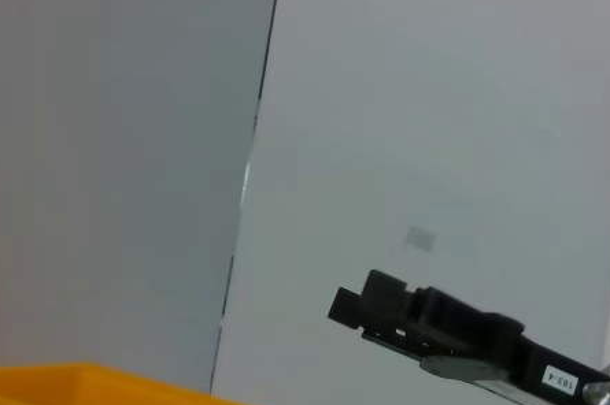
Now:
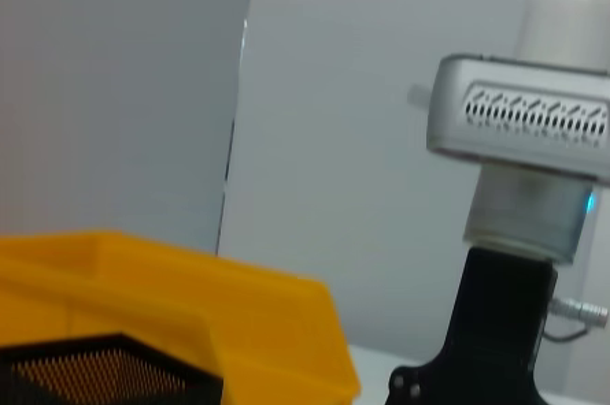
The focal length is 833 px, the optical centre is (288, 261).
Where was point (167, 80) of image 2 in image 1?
[165, 213]
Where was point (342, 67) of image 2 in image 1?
[340, 206]
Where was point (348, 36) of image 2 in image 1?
[347, 176]
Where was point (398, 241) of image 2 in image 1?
[395, 380]
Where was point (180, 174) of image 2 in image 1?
[174, 306]
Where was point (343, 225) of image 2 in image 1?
[339, 362]
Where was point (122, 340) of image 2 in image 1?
out of view
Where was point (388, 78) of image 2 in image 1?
[386, 217]
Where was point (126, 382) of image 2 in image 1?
out of view
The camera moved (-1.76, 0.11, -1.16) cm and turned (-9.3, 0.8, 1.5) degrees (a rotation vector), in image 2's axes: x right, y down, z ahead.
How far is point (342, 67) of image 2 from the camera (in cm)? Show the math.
Match in image 1: (340, 206)
Lens distortion: small
Corrected for the turn = (340, 206) rotated by (9.3, -0.8, -1.5) degrees = (326, 66)
Parallax in x = 326 − 342 = -16 px
Pixels from centre = 326 − 288 = 38 px
Depth = (focal length × move right − pixels from centre × move ahead) ÷ parallax = (833 × (-1.76) − 38 × (-1.16)) ÷ (-16) = (-1466.08 − (-44.08)) ÷ (-16) = -1422 ÷ (-16) = 88.9 cm
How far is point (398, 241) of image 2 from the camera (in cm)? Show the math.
Match in image 1: (395, 380)
Lens distortion: small
Corrected for the turn = (395, 380) rotated by (9.3, -0.8, -1.5) degrees = (383, 241)
Parallax in x = 383 − 398 = -15 px
Pixels from centre = 383 − 288 = 95 px
Depth = (focal length × move right − pixels from centre × move ahead) ÷ parallax = (833 × (-1.76) − 95 × (-1.16)) ÷ (-15) = (-1466.08 − (-110.2)) ÷ (-15) = -1355.88 ÷ (-15) = 90.4 cm
